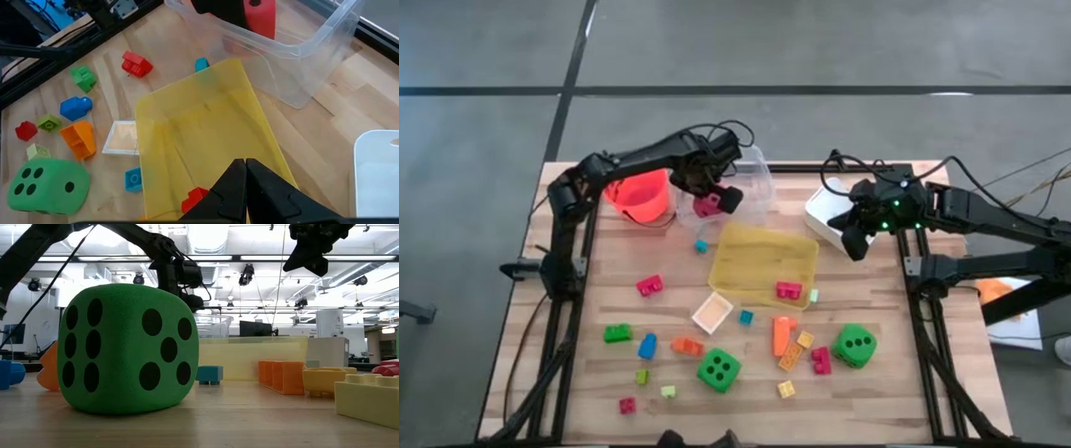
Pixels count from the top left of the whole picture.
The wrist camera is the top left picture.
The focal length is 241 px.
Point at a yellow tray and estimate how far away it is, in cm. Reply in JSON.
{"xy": [202, 132], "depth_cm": 41.7}
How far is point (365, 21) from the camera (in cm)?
40.8
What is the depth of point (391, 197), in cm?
29.0
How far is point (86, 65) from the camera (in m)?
0.612
